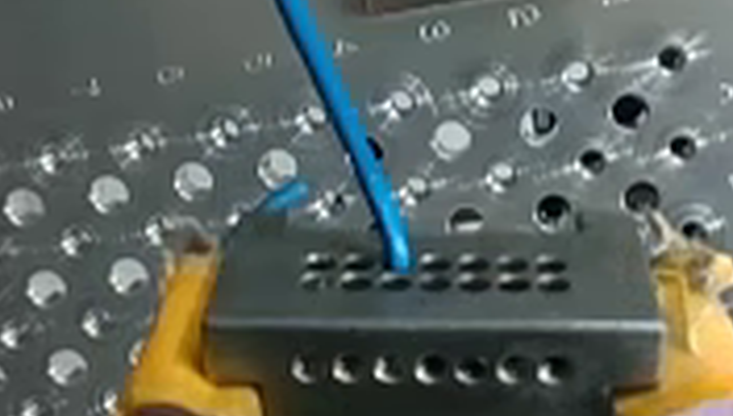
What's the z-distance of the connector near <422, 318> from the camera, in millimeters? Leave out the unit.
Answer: 121
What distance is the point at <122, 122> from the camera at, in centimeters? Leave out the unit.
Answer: 29.7
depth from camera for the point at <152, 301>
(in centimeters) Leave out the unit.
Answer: 29.6
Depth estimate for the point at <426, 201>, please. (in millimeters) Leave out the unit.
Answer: 300
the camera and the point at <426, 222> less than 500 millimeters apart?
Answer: yep
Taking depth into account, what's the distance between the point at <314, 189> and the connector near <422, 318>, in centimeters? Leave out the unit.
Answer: 17.3
